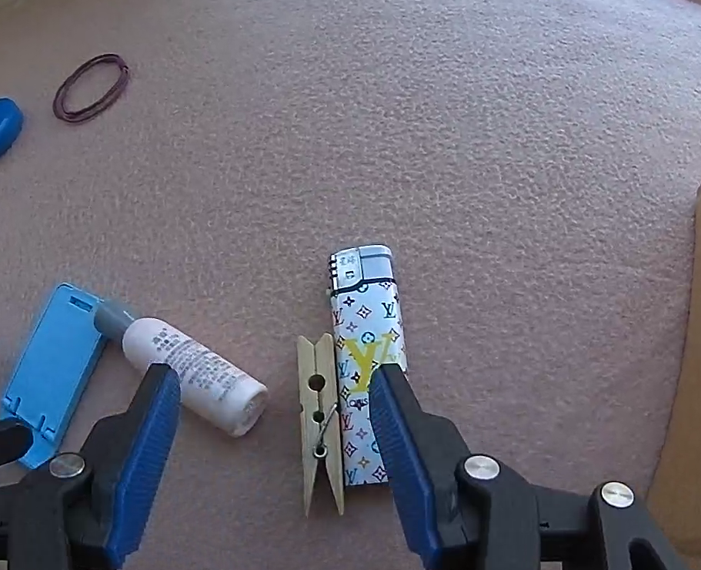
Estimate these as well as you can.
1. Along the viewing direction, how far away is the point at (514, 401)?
154 millimetres
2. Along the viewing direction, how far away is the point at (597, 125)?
194 millimetres
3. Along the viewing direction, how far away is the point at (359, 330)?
158 millimetres
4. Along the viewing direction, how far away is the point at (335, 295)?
164 millimetres
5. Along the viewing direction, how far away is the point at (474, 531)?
70 millimetres
